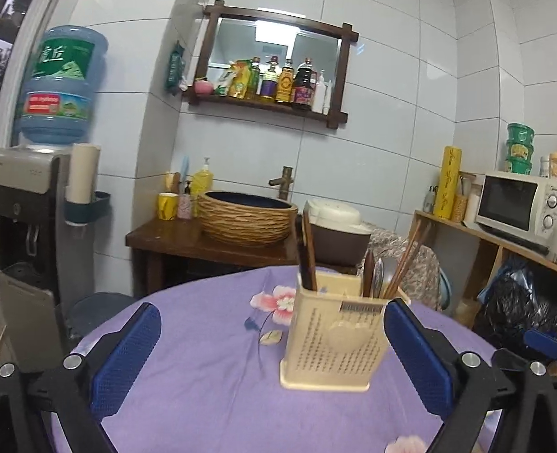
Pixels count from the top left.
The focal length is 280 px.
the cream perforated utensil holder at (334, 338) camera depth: 0.315 m
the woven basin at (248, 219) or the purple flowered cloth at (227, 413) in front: the purple flowered cloth
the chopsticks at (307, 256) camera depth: 0.357 m
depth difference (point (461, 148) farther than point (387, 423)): 0.979 m
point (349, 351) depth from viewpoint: 0.322 m
